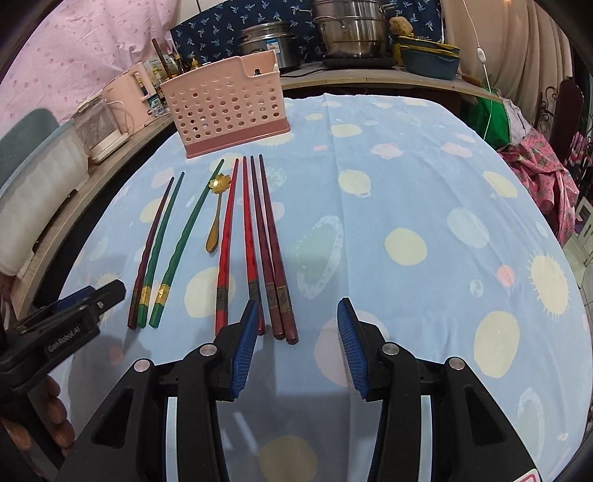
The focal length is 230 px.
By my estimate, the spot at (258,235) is 197 millimetres from the camera.
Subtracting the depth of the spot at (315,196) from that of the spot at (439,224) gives -47 millimetres.
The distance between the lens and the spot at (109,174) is 360 millimetres.
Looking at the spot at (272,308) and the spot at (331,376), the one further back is the spot at (272,308).
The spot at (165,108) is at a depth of 733 millimetres.
